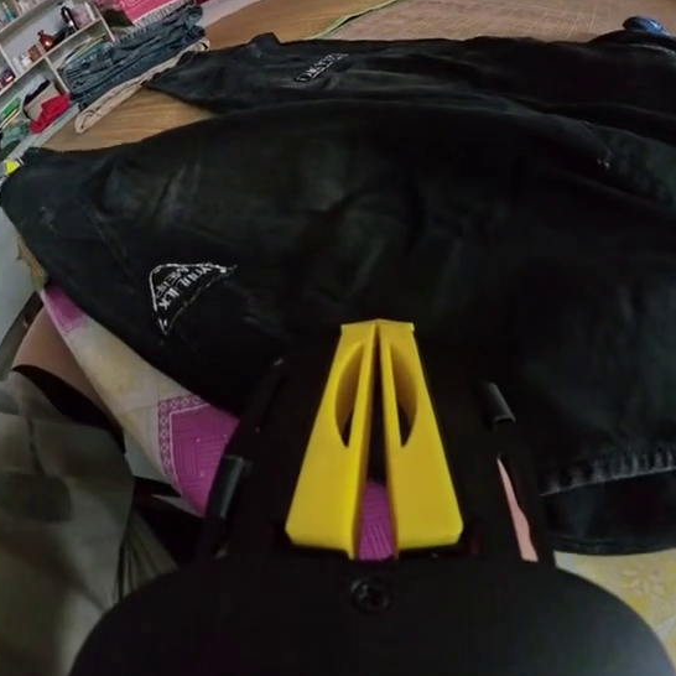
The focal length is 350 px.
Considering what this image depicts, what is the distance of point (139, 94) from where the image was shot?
2.386 feet

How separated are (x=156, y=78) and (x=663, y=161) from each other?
3.579ft

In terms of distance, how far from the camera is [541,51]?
25.4cm

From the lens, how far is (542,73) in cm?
25.3

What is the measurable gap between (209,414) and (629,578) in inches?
11.48

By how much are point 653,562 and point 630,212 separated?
233 millimetres

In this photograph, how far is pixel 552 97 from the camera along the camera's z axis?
249 millimetres

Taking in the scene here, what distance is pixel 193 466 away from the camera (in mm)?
225

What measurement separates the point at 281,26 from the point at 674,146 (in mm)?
976

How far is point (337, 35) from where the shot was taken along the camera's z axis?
0.578 meters

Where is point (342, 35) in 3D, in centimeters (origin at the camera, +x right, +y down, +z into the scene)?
(-1.1, -62.5, 57.0)

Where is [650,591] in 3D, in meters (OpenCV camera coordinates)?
(0.177, 0.154, 0.119)

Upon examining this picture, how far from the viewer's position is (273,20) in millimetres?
812

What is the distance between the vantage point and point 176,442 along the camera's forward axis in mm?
238

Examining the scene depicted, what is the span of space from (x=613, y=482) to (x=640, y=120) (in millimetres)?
305

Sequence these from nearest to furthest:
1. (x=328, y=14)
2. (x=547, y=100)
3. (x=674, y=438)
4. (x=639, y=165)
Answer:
(x=674, y=438) → (x=639, y=165) → (x=547, y=100) → (x=328, y=14)

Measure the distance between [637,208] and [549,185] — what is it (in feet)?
0.225

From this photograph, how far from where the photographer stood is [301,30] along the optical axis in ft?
2.149

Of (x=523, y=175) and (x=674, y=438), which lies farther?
(x=523, y=175)

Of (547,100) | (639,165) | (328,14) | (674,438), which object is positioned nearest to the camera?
(674,438)

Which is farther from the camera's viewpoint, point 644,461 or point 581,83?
point 581,83

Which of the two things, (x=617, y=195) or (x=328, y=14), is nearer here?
(x=617, y=195)

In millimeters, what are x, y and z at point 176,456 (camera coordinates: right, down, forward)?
(-117, 84, 233)
